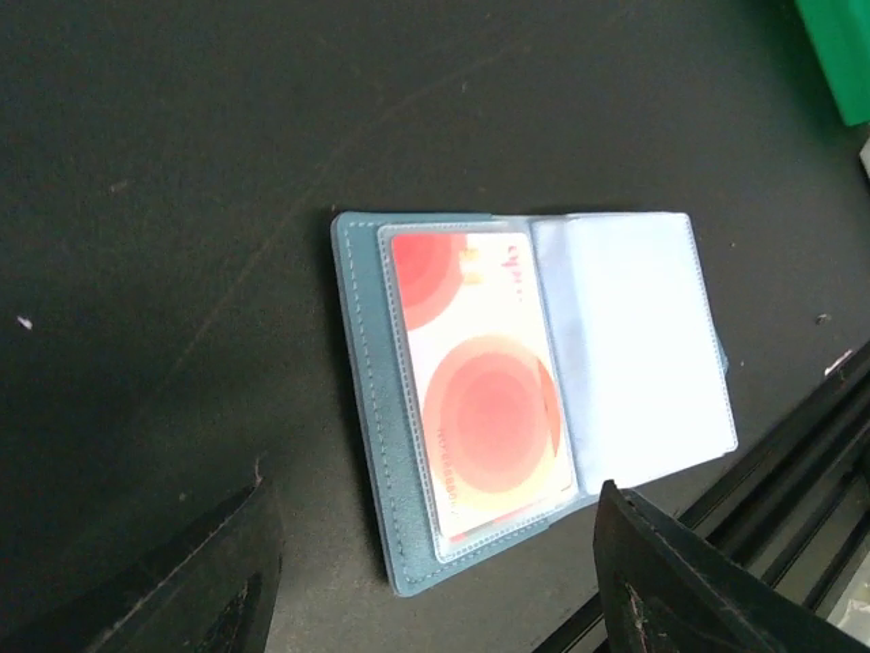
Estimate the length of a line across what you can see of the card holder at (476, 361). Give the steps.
Real span ~ 10.3 cm
Opposite edges: (438, 214), (564, 515)
Span in the image = sqrt((564 - 438)**2 + (515 - 214)**2) = 326 px
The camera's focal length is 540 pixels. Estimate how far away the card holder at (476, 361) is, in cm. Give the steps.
Depth = focal length * real span / span in the image = 540 * 10.3 / 326 = 17.1 cm
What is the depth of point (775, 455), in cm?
26.9
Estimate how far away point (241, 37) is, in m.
0.144
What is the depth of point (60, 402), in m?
0.111
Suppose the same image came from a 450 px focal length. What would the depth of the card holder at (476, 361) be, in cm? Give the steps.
Depth = focal length * real span / span in the image = 450 * 10.3 / 326 = 14.2 cm
